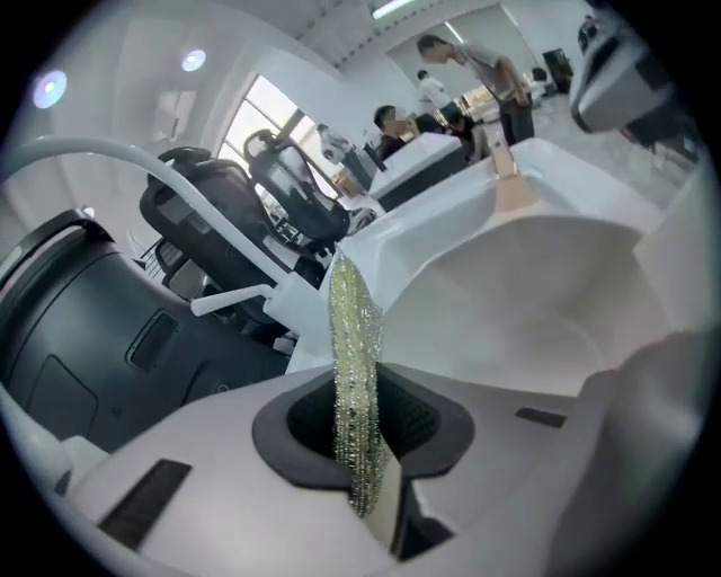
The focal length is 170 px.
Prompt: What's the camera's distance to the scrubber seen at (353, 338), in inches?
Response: 3 inches

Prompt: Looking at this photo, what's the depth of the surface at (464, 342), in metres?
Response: 0.20 metres

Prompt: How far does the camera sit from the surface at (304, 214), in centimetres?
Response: 97 centimetres

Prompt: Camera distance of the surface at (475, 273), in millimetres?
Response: 183 millimetres

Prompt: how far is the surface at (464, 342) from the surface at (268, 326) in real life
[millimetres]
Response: 563 millimetres

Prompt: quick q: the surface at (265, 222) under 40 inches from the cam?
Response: yes

